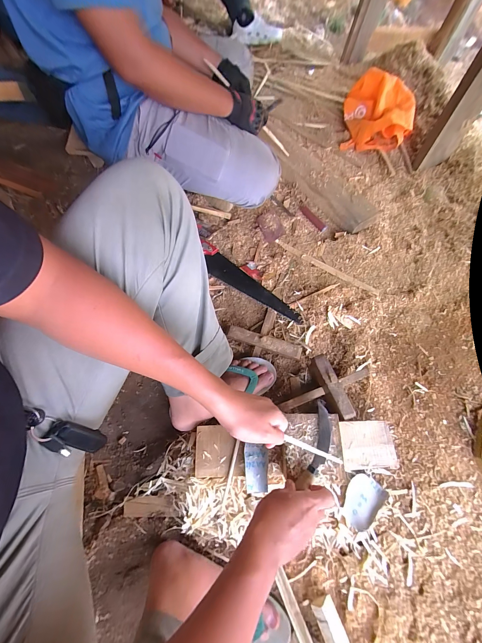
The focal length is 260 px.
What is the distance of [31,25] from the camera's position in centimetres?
54.1

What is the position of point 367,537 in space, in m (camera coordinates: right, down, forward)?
(0.244, 0.416, 0.491)

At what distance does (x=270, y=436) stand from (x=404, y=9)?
9.358ft

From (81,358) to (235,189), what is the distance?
59.1 centimetres

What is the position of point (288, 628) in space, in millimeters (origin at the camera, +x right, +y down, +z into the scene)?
(84, 539, 449)

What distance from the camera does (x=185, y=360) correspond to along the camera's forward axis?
0.318 metres

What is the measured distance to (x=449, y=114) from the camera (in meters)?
0.801

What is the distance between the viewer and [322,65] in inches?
47.50

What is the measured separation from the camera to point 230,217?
0.857 m

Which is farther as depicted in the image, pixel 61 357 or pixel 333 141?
pixel 333 141

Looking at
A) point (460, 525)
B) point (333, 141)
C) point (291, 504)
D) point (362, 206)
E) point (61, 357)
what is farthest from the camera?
point (333, 141)

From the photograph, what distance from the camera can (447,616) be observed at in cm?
45.6

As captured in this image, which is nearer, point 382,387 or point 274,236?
point 382,387

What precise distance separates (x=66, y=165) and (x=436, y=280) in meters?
1.355

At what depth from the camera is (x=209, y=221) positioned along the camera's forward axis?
32.47 inches

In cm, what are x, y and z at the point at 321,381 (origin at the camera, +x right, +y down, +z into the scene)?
(19.1, 14.3, 60.8)

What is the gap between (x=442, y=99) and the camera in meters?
0.959

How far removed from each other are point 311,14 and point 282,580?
247.5 cm

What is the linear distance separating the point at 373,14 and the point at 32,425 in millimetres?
1726

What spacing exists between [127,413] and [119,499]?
6.67 inches

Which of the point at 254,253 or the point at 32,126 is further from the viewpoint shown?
the point at 32,126

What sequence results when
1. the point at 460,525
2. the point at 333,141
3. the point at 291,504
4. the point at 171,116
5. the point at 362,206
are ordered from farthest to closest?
the point at 333,141
the point at 362,206
the point at 171,116
the point at 460,525
the point at 291,504

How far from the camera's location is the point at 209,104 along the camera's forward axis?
65.7 cm
